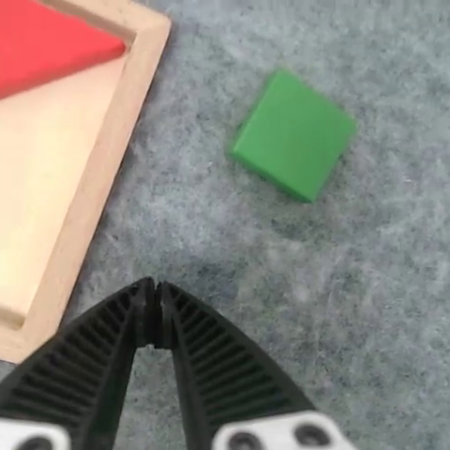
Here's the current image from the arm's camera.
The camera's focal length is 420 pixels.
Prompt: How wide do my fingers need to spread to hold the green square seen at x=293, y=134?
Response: roughly 4 cm

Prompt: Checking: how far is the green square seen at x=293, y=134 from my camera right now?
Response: roughly 15 cm

